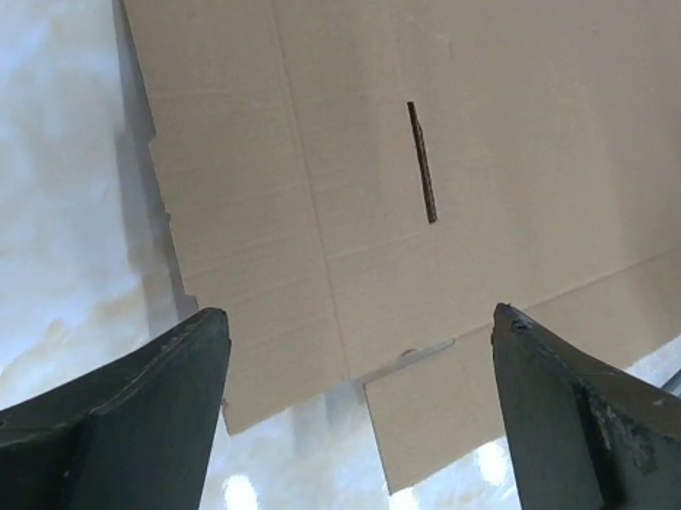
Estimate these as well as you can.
> How far does the camera sit from the surface at (199,410)?
12.3 centimeters
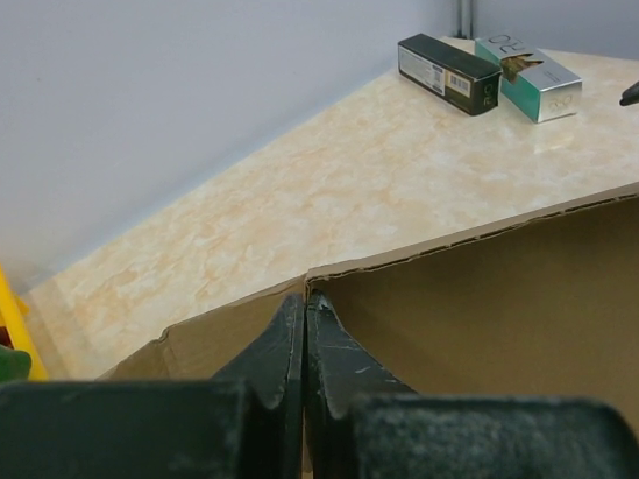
> How far does the camera sit from the surface at (190,54)?
53.1 centimeters
